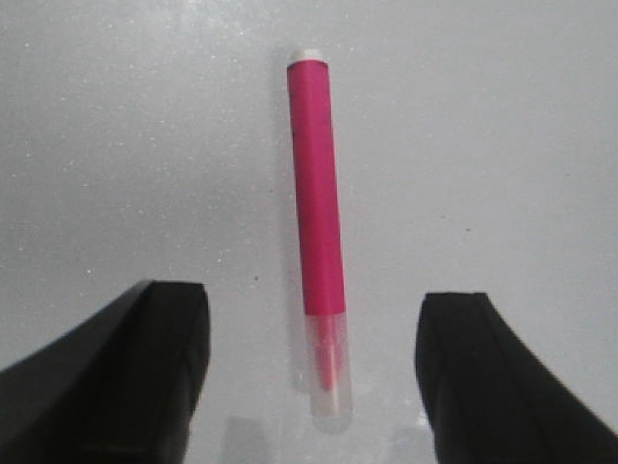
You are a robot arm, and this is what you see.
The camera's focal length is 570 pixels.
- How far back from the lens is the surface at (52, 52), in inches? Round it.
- 8in
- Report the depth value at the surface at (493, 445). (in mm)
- 74mm
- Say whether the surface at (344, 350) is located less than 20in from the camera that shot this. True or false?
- true
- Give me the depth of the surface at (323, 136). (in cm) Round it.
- 21cm
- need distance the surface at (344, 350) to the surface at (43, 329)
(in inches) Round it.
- 4in
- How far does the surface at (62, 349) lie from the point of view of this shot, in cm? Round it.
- 9cm
